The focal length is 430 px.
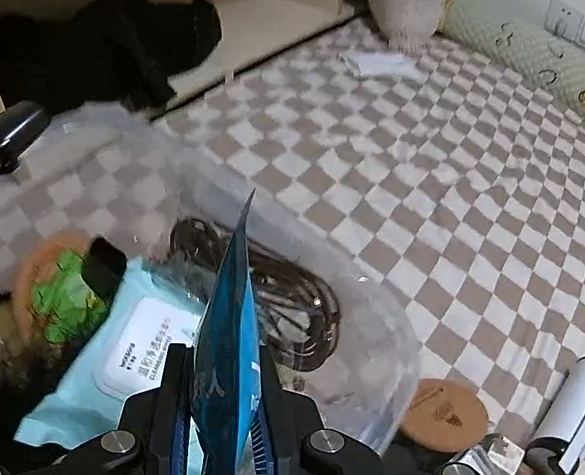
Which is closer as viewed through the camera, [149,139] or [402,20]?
[149,139]

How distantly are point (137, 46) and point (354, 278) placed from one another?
1.469ft

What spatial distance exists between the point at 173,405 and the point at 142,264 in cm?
19.1

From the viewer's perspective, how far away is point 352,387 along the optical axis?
0.674ft

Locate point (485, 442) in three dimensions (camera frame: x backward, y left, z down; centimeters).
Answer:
(-35.4, -19.1, 18.9)

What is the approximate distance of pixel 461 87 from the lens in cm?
76.1

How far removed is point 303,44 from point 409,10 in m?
0.233

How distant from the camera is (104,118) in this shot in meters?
0.264

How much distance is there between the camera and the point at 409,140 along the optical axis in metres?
0.628

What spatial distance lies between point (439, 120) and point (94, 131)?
573 millimetres

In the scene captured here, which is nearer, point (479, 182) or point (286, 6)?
point (479, 182)

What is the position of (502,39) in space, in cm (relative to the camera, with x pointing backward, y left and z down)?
(-82.8, -49.1, -43.9)

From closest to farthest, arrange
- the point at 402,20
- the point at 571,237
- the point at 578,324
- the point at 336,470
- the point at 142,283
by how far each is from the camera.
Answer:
1. the point at 336,470
2. the point at 142,283
3. the point at 578,324
4. the point at 571,237
5. the point at 402,20

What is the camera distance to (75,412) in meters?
0.175

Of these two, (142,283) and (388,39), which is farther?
(388,39)

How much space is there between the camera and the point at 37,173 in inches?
9.73

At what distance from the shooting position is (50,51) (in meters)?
0.445

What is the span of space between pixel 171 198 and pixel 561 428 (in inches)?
15.83

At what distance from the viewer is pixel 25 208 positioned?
252mm

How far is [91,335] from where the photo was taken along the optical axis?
21.3cm

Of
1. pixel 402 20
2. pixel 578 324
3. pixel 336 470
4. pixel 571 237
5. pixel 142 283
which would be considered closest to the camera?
pixel 336 470

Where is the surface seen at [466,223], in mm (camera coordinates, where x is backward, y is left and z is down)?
(-545, -231, -20)

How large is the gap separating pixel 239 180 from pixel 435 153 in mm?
452
